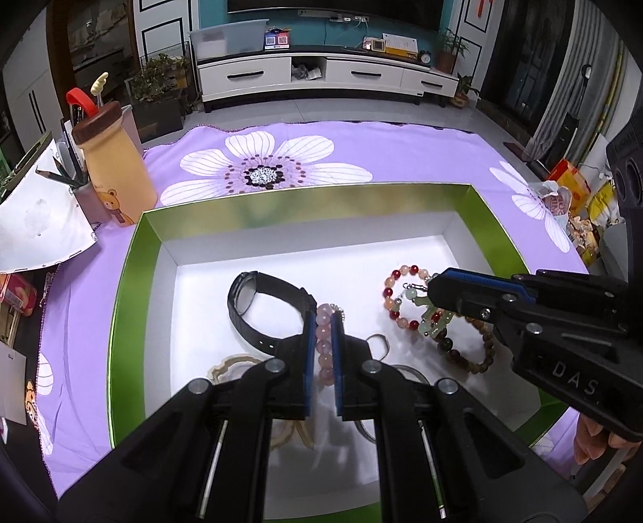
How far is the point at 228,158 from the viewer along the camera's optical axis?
0.309m

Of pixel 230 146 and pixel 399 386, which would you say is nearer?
pixel 399 386

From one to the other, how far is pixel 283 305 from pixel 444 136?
0.448m

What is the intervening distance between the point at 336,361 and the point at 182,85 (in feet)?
6.301

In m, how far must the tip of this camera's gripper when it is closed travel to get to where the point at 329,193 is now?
0.088

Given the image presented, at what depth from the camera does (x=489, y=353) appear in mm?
165

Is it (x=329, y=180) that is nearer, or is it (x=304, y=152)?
(x=329, y=180)

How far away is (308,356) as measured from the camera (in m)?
0.087

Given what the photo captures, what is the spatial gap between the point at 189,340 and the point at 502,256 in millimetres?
260

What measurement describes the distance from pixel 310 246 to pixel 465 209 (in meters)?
0.150

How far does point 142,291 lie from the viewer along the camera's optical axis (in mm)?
136

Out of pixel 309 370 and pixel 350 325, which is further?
pixel 350 325

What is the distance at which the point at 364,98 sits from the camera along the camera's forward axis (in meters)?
1.610

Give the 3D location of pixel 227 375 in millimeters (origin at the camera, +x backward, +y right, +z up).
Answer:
(-151, -67, -85)

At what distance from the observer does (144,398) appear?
0.104 m

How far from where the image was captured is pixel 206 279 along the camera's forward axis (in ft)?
0.651

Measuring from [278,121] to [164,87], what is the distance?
910 mm

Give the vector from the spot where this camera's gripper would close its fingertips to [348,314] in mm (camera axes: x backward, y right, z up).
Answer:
(-60, 22, -12)

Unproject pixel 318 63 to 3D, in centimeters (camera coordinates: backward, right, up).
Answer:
(-135.9, -1.7, 135.0)

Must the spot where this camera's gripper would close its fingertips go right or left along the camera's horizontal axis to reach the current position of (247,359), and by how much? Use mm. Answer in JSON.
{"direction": "left", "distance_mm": 46}

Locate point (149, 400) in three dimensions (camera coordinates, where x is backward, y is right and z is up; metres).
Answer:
(-0.109, -0.110, -0.093)

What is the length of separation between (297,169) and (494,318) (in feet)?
0.887

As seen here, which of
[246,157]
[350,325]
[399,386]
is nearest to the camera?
[399,386]

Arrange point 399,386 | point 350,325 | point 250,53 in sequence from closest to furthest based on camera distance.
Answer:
1. point 399,386
2. point 350,325
3. point 250,53

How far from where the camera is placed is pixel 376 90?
154.2 centimetres

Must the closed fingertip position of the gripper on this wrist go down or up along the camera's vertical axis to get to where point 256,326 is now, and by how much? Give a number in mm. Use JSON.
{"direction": "down", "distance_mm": 20}

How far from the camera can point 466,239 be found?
8.12 inches
